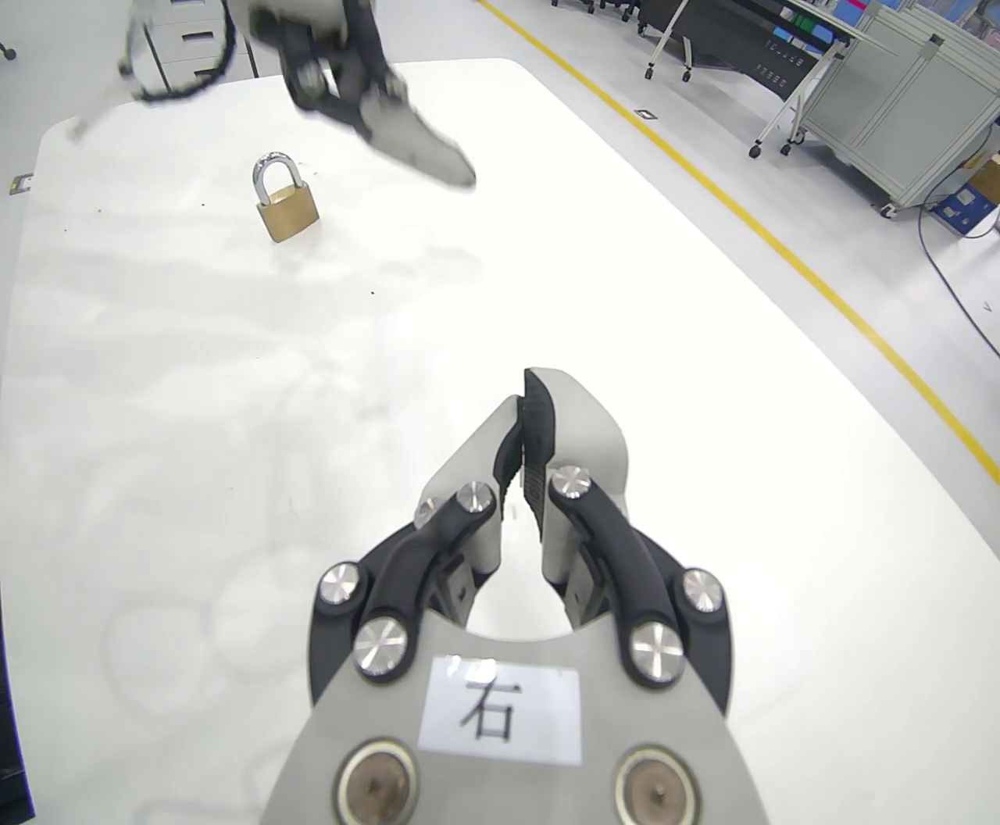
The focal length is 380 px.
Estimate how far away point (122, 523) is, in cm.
18.7
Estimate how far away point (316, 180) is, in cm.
34.7
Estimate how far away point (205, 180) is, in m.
0.329
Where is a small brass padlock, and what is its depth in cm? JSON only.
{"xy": [290, 210], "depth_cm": 29.0}
